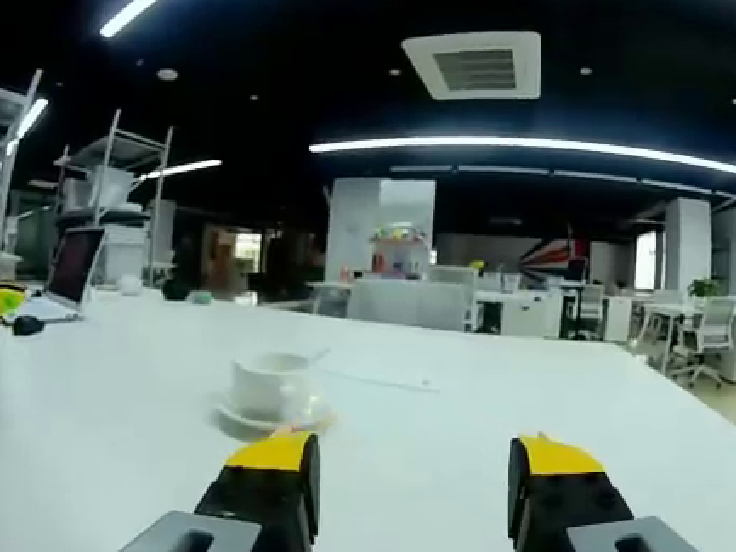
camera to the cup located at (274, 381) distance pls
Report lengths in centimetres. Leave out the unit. 35.6
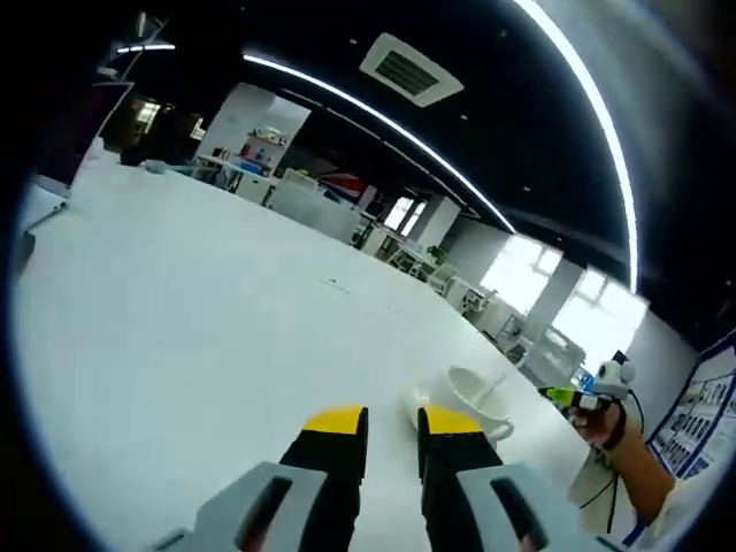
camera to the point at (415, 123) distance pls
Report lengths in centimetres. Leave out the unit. 295.3
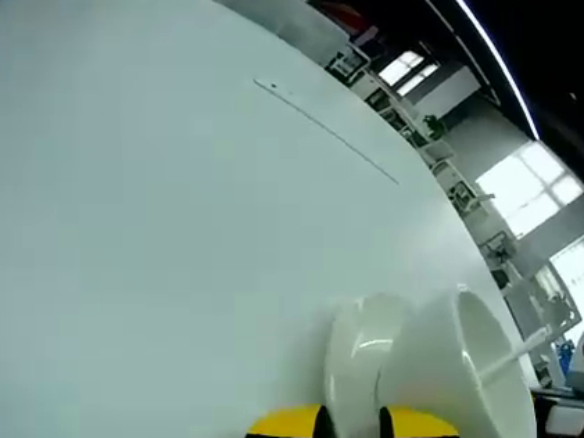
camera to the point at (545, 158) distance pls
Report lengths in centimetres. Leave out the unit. 368.0
